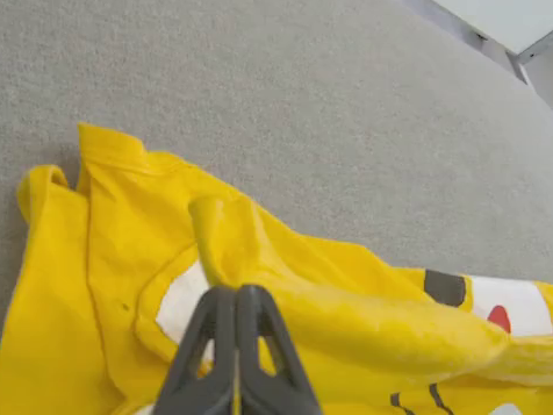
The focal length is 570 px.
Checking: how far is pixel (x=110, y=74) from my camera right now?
25.4 cm.
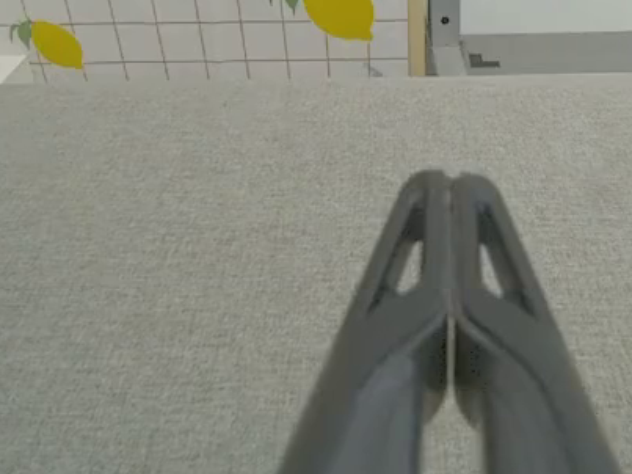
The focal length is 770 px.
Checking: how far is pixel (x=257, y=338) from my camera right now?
24.8 cm.
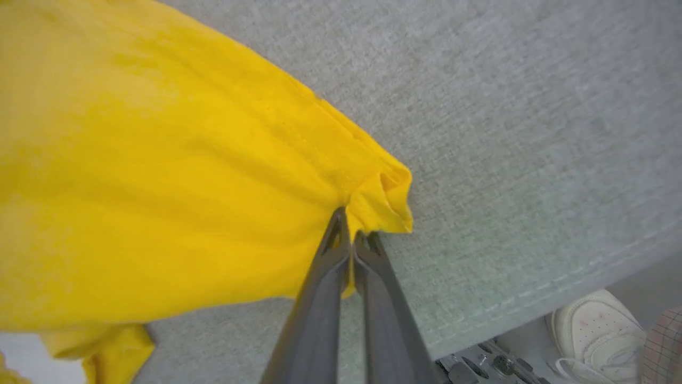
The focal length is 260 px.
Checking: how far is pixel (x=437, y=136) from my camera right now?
9.8 cm.
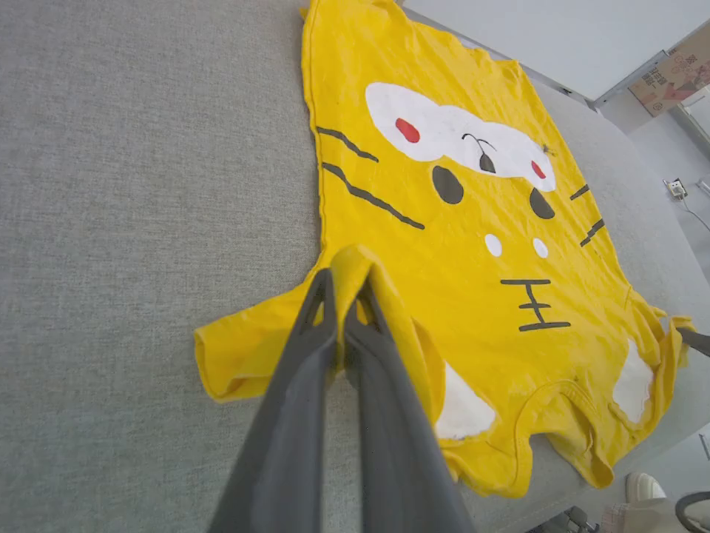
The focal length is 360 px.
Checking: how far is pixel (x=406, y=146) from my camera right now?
26.8 cm.
